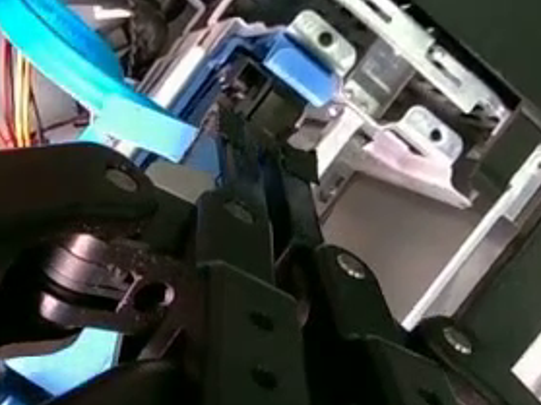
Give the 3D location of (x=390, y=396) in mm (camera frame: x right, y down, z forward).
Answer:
(14, 23, 93)

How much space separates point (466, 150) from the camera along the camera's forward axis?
193 millimetres

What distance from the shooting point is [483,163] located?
0.606 ft

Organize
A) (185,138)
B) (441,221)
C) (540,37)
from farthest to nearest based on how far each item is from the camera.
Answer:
(441,221)
(540,37)
(185,138)

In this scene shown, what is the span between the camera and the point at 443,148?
0.635 feet

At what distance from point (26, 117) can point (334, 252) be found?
0.157 m

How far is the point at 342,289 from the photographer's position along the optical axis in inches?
4.86

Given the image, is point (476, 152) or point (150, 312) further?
point (476, 152)

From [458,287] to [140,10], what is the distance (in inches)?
5.75

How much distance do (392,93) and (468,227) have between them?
0.038 metres

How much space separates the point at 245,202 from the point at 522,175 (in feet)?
0.292

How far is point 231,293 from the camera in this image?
0.312 ft

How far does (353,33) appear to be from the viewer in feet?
0.616

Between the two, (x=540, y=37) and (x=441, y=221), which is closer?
(x=540, y=37)

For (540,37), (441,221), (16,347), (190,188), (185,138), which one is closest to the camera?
(16,347)

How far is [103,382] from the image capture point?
0.270 ft

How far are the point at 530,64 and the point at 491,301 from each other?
0.055m

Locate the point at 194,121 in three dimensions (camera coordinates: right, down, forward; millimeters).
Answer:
(-19, -20, 187)

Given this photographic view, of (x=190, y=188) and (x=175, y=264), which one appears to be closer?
(x=175, y=264)

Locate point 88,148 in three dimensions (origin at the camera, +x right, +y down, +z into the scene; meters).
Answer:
(-0.028, -0.008, 0.115)

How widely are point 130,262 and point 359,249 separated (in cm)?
18.2

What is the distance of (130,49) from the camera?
0.276 metres

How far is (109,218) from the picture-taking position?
0.105 meters
